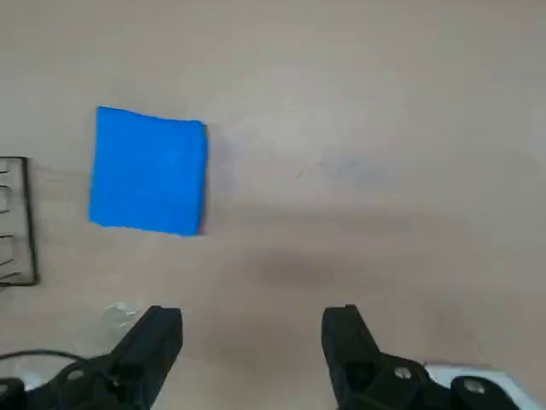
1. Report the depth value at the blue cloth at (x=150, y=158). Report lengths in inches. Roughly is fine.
around 20 inches
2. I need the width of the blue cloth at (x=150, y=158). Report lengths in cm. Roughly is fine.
around 17 centimeters
